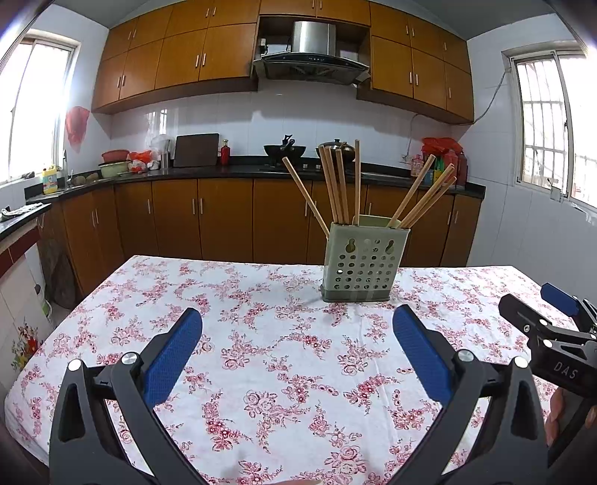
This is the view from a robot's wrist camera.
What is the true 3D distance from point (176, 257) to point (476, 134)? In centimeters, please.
280.1 cm

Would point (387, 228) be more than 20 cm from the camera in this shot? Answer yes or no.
yes

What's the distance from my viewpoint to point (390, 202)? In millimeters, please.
1505 mm

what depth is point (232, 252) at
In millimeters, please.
1569 mm

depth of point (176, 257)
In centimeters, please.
154.7 cm

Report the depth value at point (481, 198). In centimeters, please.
151.7 cm

